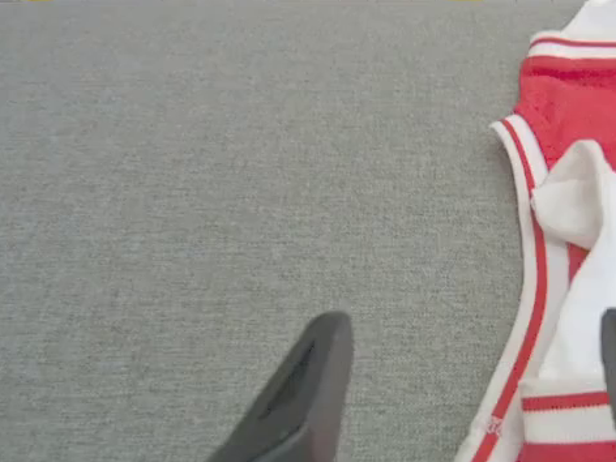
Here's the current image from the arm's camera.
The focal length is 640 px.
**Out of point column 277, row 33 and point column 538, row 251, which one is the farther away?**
Probably point column 277, row 33.

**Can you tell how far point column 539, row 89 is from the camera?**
Depth: 0.29 meters.

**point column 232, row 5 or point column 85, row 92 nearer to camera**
I'd say point column 85, row 92.

